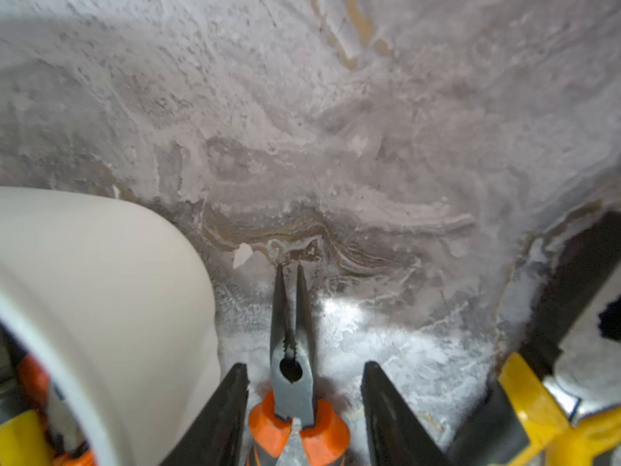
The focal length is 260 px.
depth at point (556,214):
0.084 meters
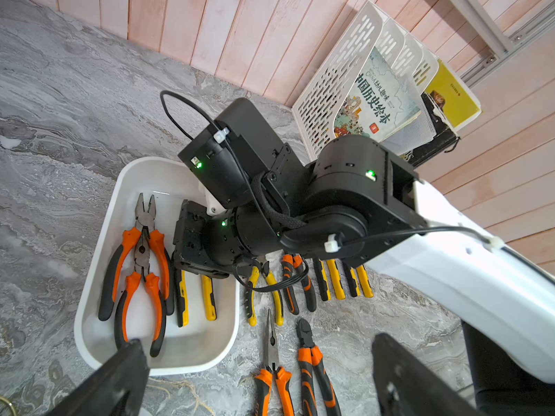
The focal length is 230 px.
depth at point (134,193):
0.336 meters
